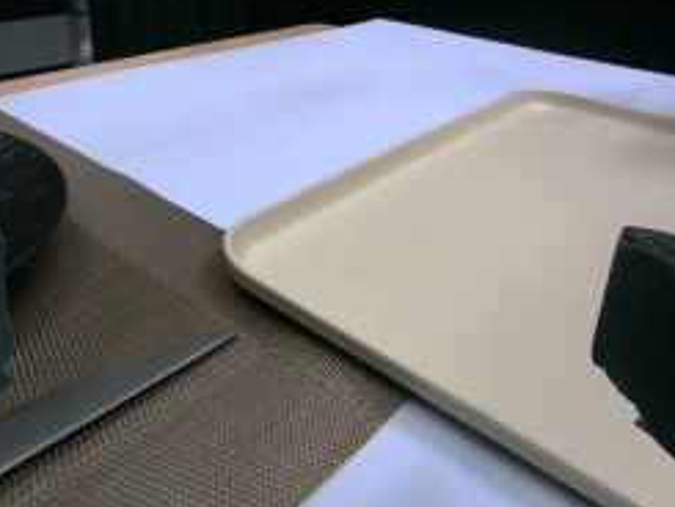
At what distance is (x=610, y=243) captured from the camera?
1.038 ft

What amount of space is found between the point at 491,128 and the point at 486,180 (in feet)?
0.315

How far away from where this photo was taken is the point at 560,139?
0.442 meters

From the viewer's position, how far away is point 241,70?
1.741 ft

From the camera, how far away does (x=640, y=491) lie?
186mm

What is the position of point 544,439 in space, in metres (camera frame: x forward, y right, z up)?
(0.197, 0.062, -0.057)

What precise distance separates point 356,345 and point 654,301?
0.427ft

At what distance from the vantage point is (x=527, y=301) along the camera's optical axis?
0.859 feet

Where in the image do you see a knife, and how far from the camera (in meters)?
[75,400], 0.182 meters

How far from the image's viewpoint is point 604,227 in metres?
0.331

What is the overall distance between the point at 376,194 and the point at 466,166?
78mm

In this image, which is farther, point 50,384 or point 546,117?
point 546,117

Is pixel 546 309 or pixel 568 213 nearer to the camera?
pixel 546 309

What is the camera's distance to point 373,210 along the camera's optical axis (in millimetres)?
313

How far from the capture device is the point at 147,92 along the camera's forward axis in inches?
17.82

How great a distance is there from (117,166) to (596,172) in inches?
11.55

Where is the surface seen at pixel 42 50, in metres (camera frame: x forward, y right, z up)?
(1.636, -0.871, 0.601)

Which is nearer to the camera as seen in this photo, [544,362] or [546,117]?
[544,362]
